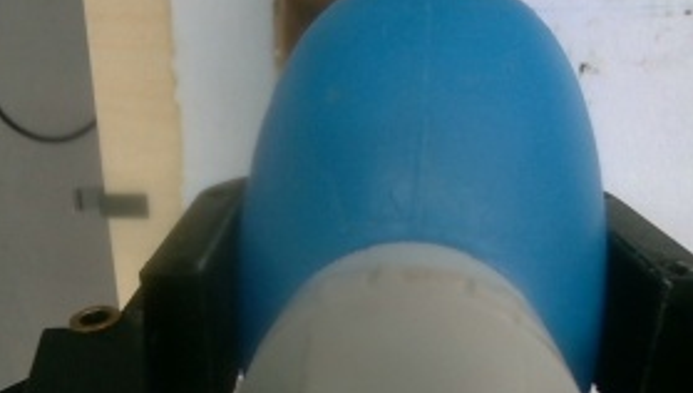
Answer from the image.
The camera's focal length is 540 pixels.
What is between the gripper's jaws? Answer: A smooth, rounded blue object with a pale grey rounded part sits between the jaws.
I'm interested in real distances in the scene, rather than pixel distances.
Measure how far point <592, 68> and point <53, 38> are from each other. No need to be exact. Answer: Around 41 inches.
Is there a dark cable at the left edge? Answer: Yes, a thin curved one.
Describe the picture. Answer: A close-up shows a smooth, rounded object between two dark jaws, with pale surfaces and a light wood-coloured strip behind it.
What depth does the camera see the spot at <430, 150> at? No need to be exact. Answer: Around 3 inches.
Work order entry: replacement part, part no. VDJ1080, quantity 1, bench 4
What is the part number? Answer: The part number is VDJ1080.
